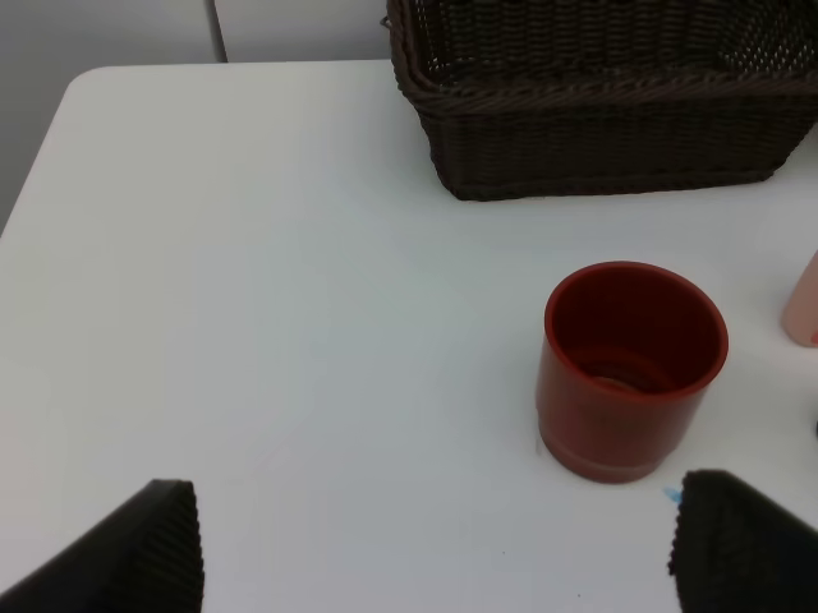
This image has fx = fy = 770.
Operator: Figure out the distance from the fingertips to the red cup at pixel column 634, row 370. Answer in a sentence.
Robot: The red cup at pixel column 634, row 370 is 34.1cm away.
